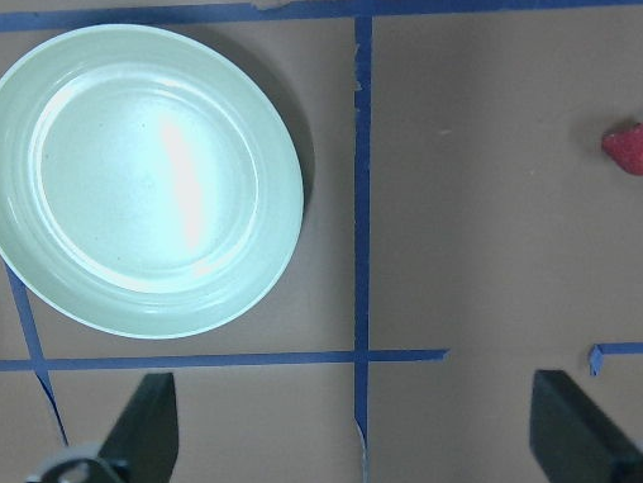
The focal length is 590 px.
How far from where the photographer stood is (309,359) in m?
0.431

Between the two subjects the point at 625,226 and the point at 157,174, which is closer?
the point at 157,174

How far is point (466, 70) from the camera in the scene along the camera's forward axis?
34.9 cm

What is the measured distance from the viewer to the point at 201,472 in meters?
0.476

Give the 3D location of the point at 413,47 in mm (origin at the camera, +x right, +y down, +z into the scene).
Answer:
(53, -112, 343)

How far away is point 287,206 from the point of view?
0.362 metres

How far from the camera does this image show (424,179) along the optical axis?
14.80 inches

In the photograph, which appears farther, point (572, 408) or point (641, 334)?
point (641, 334)

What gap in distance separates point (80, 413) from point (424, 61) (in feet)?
1.170

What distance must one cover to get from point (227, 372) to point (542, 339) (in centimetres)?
22.9

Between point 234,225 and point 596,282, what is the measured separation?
0.248 m

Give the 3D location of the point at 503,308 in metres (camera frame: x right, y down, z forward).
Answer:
(0.127, 0.047, 0.416)

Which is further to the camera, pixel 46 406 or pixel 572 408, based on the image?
pixel 46 406

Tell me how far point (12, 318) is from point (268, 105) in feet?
0.807

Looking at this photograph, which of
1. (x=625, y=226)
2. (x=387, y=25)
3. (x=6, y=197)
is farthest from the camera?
(x=625, y=226)

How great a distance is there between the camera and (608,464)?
0.108 meters

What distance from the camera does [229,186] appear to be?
1.213ft

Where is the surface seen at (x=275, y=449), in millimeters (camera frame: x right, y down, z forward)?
(-36, 164, 466)

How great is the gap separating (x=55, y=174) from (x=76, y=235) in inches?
1.64

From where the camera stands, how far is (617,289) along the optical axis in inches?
16.17

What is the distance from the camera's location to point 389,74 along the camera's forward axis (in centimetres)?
34.9

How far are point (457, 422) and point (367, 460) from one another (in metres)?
0.078

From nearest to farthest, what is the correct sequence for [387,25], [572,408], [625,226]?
[572,408]
[387,25]
[625,226]
